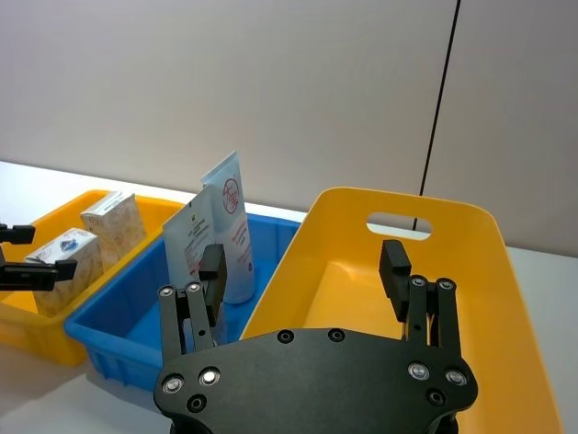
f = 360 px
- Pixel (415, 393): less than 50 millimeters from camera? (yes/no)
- no
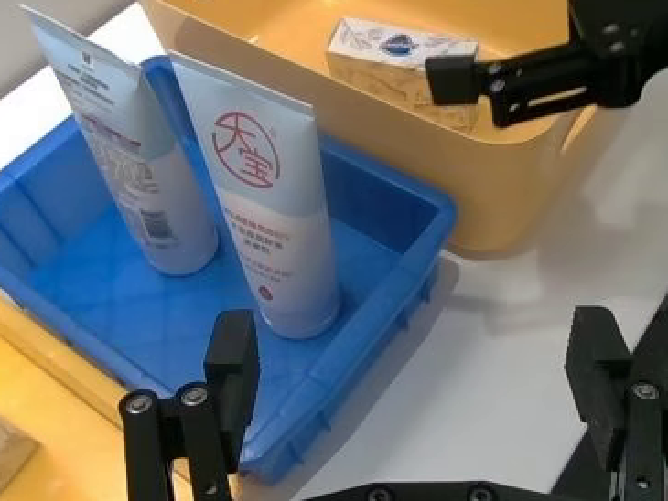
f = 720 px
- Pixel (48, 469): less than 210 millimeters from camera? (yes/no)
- no
